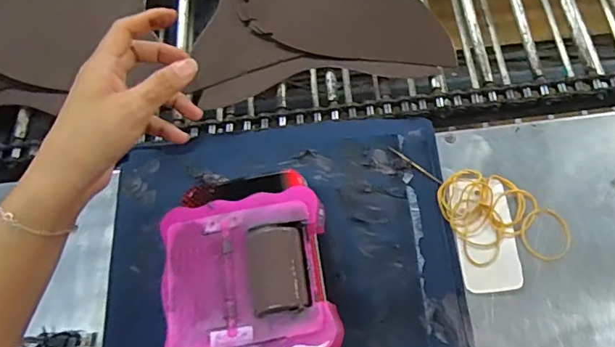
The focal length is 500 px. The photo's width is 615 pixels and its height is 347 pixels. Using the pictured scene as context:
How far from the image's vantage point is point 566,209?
0.453 m

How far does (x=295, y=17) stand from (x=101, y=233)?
0.309 meters

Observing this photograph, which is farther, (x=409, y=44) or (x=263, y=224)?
(x=409, y=44)

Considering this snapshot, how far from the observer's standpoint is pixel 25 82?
59.7cm

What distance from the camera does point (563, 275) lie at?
1.425ft

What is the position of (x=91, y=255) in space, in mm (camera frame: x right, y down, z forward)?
(-197, 73, 495)

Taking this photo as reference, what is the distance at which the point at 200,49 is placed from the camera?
1.914ft

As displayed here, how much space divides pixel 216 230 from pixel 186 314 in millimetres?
54

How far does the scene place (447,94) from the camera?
1.744ft

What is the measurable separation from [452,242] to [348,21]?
282mm

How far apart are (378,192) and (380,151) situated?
1.66 inches

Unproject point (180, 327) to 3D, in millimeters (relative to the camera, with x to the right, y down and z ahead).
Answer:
(-77, 94, 333)

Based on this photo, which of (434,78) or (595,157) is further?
(434,78)

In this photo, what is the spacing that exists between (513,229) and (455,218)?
52 mm

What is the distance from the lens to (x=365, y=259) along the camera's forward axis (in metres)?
0.444

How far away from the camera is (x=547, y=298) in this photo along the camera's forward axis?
16.93 inches

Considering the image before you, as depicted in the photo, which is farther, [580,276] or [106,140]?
[580,276]

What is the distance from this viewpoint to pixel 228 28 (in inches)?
23.04

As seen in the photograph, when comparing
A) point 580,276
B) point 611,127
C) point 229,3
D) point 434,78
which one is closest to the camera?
point 580,276

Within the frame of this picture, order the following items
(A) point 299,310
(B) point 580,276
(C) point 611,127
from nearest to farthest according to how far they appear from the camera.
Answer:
(A) point 299,310, (B) point 580,276, (C) point 611,127

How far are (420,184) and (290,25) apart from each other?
248mm

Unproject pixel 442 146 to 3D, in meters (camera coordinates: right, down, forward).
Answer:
(0.136, -0.028, 0.492)

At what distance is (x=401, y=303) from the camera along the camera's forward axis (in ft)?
1.439
